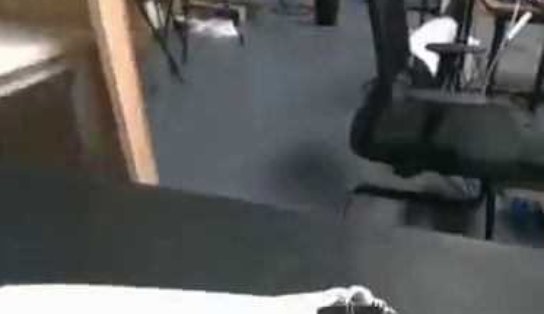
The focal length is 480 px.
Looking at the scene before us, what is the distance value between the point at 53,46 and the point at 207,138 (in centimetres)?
161.7

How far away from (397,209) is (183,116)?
150.2 centimetres

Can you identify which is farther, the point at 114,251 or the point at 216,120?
the point at 216,120

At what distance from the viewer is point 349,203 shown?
2053 millimetres

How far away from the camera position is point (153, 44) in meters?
4.176

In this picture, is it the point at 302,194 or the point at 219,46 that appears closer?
the point at 302,194

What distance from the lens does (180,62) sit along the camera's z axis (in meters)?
3.961

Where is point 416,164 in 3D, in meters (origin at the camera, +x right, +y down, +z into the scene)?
(0.435, 0.022, 1.391)

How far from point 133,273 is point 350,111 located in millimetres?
2767

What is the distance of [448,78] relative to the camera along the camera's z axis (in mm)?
1687

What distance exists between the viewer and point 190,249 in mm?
417

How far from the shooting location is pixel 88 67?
1171mm

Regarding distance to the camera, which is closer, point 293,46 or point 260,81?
point 260,81

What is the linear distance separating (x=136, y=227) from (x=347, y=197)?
1741 mm

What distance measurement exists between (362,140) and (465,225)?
2.291 ft

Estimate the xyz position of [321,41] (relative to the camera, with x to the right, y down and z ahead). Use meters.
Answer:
(0.485, -1.085, 4.587)

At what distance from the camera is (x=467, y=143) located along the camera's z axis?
1.367 m

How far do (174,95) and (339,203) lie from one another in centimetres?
160.6

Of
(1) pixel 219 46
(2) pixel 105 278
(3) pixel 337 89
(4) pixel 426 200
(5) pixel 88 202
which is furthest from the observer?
(1) pixel 219 46

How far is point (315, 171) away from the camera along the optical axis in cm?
233.9

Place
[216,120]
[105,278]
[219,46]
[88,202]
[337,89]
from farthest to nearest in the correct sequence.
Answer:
[219,46] → [337,89] → [216,120] → [88,202] → [105,278]

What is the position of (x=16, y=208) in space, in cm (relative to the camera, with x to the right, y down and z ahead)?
(-24.3, 5.0, 48.1)

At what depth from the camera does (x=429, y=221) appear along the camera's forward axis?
1.905 meters
